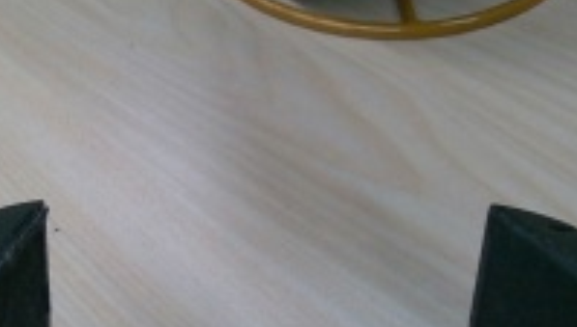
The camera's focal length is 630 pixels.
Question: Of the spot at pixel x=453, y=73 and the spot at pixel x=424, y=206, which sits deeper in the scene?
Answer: spot at pixel x=453, y=73

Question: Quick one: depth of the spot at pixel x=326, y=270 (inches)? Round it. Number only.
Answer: 7

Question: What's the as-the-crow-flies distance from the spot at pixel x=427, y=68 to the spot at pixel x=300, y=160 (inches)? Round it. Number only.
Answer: 2

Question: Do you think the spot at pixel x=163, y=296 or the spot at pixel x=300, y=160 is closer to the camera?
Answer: spot at pixel x=163, y=296

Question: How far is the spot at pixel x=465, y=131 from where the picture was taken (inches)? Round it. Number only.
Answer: 8

